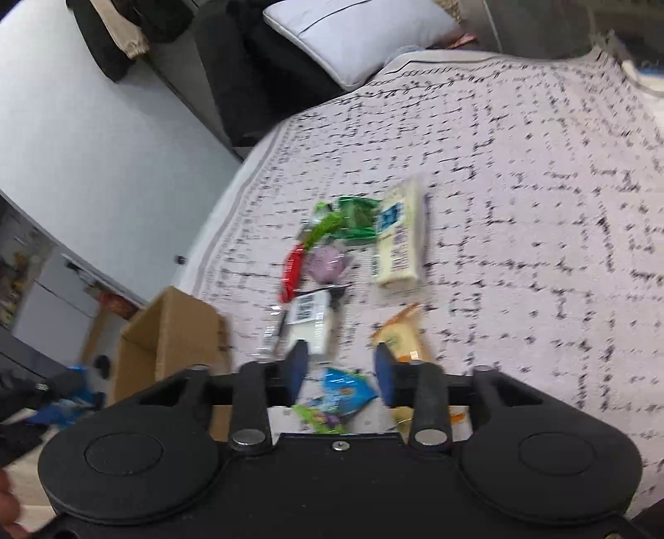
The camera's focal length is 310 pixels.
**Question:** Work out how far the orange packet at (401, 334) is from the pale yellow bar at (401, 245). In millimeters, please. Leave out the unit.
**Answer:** 71

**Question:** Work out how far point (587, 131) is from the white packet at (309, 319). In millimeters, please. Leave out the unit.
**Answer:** 342

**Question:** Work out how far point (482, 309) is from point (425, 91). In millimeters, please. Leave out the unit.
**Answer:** 358

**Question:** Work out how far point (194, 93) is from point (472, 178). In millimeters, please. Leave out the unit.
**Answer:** 1467

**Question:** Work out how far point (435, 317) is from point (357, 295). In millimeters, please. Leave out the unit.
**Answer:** 81

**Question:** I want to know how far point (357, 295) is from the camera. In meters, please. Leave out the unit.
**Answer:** 0.283

